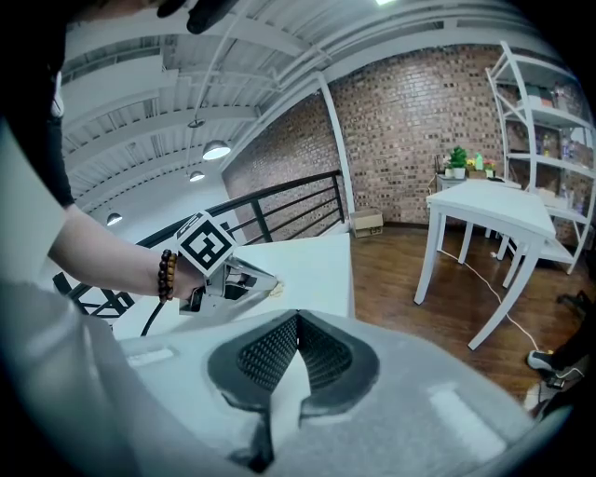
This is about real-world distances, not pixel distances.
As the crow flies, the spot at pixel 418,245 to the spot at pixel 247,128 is 15.4 ft.
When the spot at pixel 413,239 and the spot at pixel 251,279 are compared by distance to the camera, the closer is the spot at pixel 251,279.
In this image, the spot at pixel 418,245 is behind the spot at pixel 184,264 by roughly 3.8 ft.
